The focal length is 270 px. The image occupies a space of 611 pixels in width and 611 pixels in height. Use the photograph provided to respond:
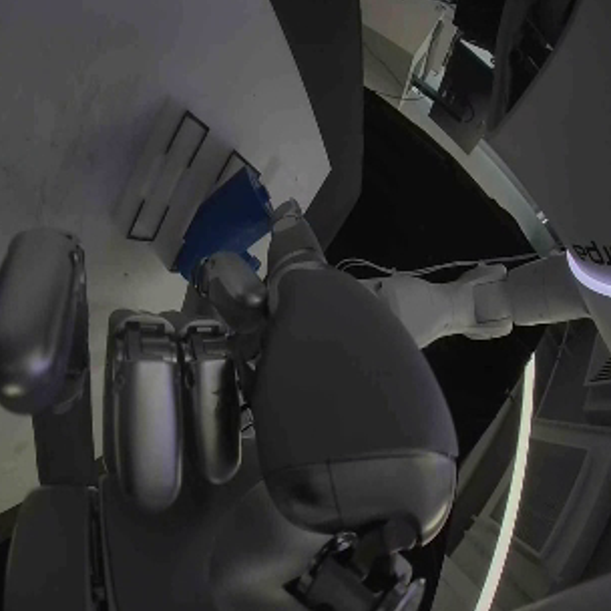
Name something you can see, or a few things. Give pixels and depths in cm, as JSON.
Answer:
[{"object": "blue block", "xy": [228, 220], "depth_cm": 13.1}]

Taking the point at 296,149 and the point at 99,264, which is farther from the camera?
the point at 296,149

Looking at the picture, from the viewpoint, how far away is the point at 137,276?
0.142m

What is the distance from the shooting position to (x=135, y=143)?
0.091 m

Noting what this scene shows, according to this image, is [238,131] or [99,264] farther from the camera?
[238,131]

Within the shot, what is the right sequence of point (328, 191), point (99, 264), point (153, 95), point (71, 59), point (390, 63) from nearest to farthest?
point (71, 59), point (153, 95), point (99, 264), point (328, 191), point (390, 63)

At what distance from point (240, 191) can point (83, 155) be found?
0.076 metres

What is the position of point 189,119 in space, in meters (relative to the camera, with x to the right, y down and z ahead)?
(-0.048, -0.066, 0.099)

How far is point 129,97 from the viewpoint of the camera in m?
0.076

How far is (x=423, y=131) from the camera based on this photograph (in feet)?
4.106

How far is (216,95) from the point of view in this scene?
0.115 metres

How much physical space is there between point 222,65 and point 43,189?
9.4 centimetres

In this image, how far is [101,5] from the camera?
4.6 cm

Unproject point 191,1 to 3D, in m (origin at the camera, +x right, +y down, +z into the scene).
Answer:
(-0.038, -0.097, 0.073)

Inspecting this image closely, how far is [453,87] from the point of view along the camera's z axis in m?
1.254

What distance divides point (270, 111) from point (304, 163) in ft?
0.333

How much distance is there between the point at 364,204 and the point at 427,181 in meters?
0.332

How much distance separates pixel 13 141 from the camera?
44 mm
